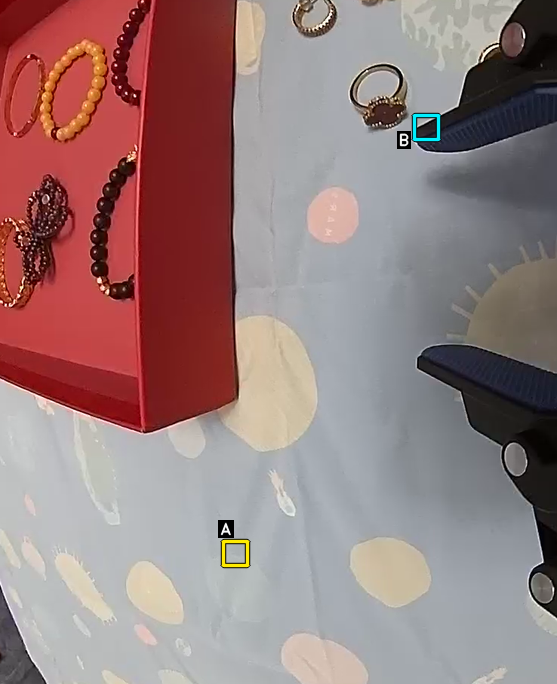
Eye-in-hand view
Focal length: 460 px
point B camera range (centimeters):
10
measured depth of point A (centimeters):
20
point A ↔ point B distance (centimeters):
19
